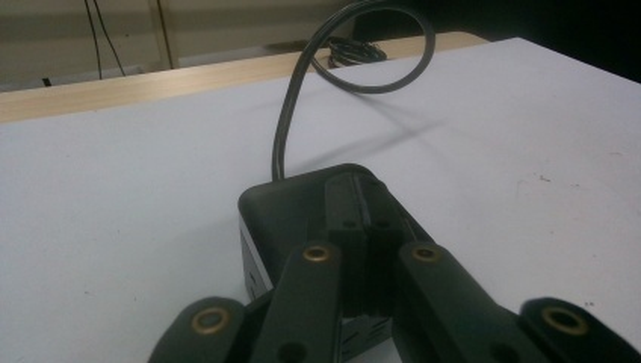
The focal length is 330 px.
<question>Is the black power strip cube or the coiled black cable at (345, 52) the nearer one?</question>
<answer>black power strip cube</answer>
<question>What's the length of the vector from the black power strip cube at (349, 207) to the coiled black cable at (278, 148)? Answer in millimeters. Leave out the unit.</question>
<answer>90</answer>
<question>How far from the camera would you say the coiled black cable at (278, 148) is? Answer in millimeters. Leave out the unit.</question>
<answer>192</answer>
